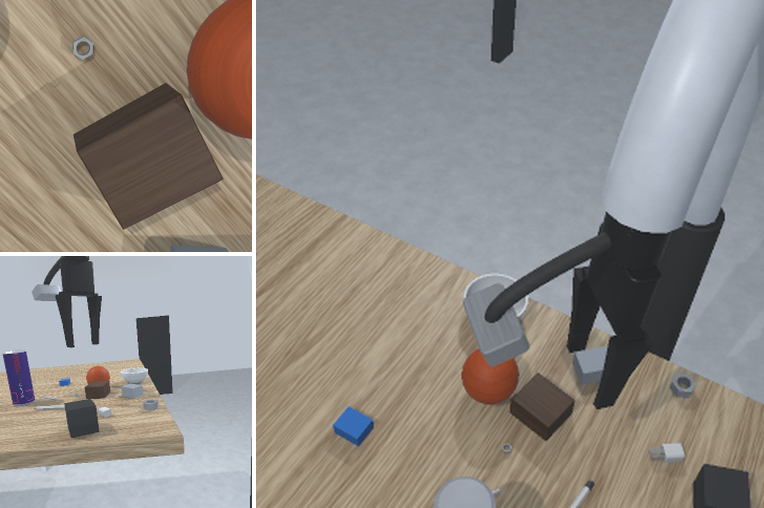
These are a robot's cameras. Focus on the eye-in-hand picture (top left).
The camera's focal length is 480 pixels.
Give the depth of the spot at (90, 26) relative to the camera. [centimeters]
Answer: 24.4
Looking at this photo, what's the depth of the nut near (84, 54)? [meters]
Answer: 0.243
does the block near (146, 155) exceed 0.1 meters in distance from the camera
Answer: yep
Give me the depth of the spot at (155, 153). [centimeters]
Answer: 23.4
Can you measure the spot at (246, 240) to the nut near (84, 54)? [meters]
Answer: 0.145
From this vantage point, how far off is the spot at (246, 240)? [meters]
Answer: 0.292
